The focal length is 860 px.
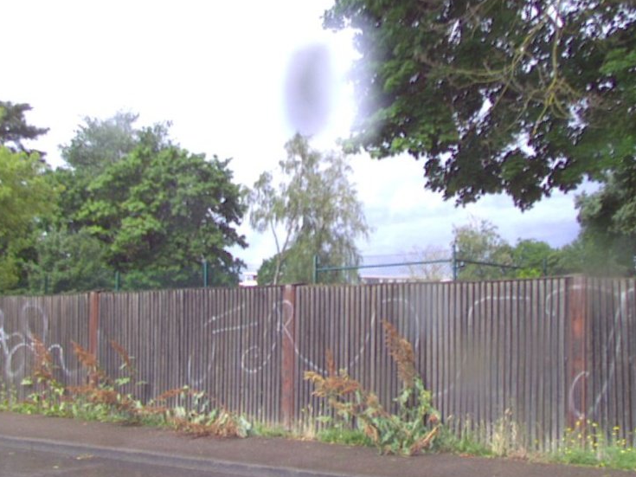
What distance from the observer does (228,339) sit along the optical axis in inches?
497

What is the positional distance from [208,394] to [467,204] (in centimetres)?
983

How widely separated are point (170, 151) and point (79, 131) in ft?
35.3

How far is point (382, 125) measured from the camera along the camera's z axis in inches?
682

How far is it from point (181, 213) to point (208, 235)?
111 inches

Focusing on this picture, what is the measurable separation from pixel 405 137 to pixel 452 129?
945mm

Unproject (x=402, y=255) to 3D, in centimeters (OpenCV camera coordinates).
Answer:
(158, 32, 1645)

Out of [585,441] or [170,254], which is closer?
[585,441]

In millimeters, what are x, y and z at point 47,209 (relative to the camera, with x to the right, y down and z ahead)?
(-7335, -777, 22980)

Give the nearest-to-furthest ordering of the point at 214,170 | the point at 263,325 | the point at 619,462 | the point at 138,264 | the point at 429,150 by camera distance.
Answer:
the point at 619,462
the point at 263,325
the point at 429,150
the point at 138,264
the point at 214,170

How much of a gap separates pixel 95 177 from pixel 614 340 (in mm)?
62918

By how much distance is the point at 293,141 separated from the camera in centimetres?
8064

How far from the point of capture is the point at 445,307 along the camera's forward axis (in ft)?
35.8

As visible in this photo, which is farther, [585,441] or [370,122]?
[370,122]

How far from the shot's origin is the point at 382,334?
11277mm

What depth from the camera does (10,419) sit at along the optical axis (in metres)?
13.9

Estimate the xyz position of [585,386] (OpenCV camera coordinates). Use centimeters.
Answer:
(300, 163, 990)

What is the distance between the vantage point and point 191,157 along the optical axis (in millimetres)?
68994

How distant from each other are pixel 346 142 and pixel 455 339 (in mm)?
7358

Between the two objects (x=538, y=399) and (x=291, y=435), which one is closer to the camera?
(x=538, y=399)

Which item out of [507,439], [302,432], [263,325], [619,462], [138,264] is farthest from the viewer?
[138,264]

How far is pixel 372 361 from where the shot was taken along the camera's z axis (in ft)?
37.2

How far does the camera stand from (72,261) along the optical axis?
56.1 m
